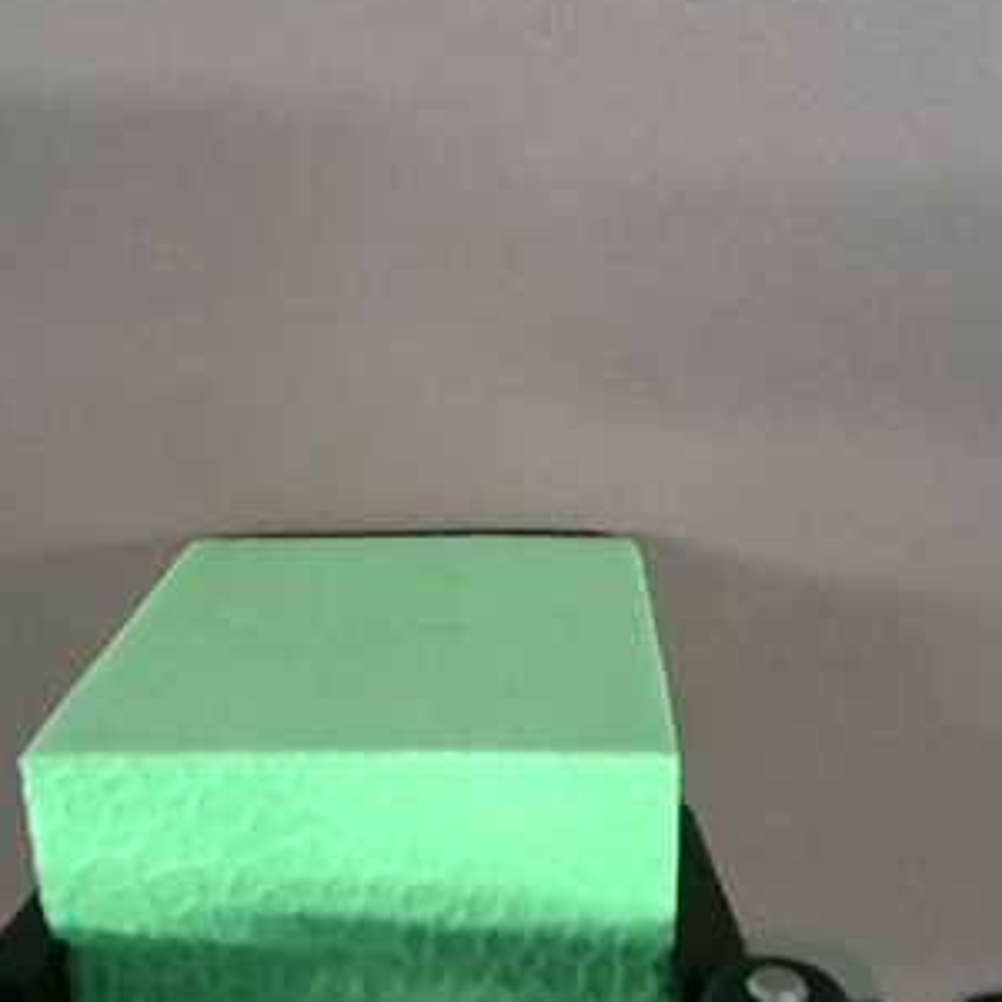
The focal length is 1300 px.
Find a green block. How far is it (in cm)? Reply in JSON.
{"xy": [355, 793], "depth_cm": 11.9}
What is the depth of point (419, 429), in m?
0.178
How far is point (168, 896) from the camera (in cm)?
12.2
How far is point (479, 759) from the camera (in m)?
0.118
